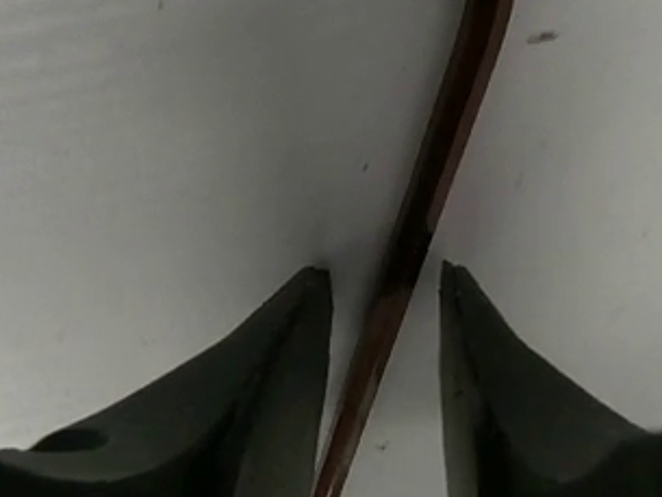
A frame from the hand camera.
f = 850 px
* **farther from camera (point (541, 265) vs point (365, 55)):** point (541, 265)
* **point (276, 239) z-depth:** 14.4 cm
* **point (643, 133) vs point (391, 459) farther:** point (391, 459)
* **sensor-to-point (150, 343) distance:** 15.7 cm
